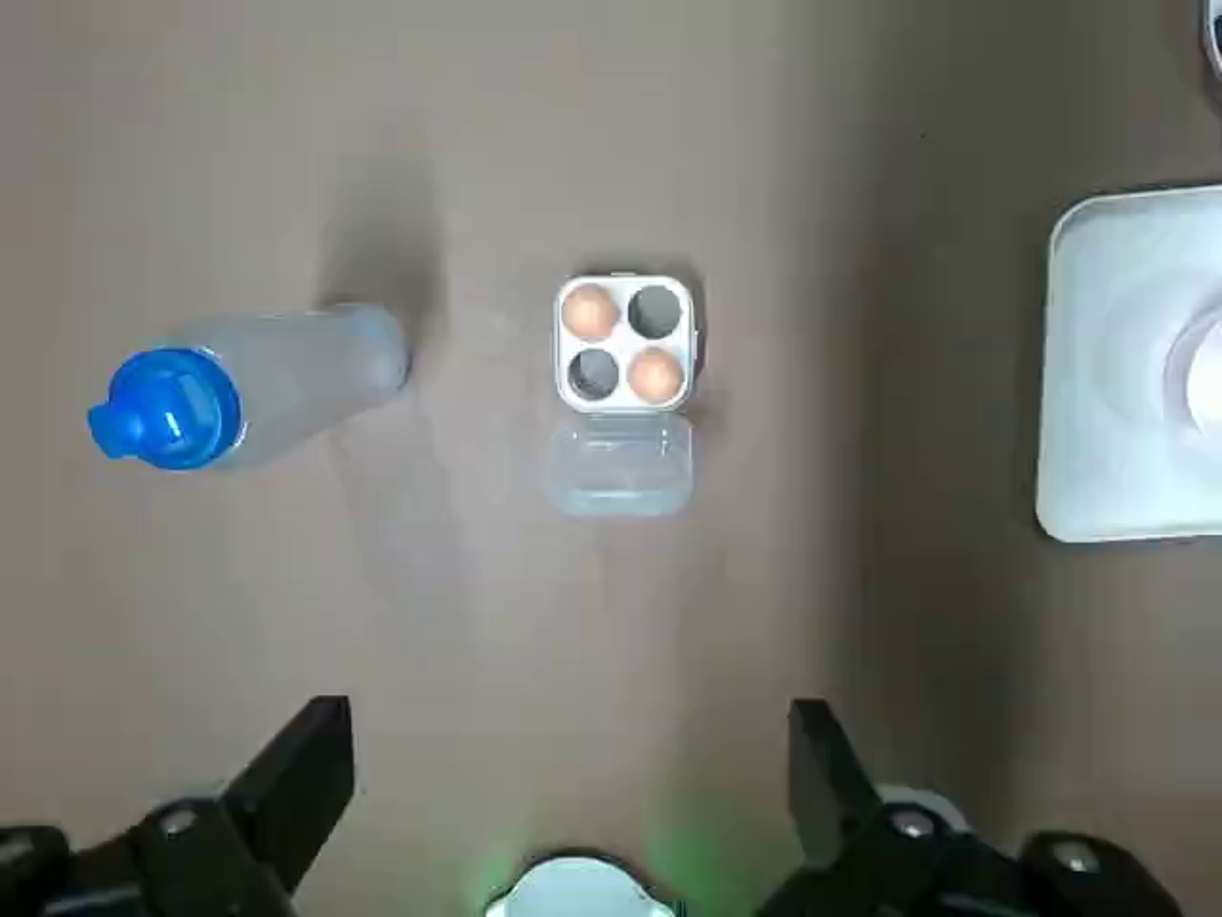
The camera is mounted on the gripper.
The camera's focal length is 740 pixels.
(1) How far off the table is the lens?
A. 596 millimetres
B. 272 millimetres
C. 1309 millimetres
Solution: A
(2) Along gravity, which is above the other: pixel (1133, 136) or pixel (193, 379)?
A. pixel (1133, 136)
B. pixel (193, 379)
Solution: B
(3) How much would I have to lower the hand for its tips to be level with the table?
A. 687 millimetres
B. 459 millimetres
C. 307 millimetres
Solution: B
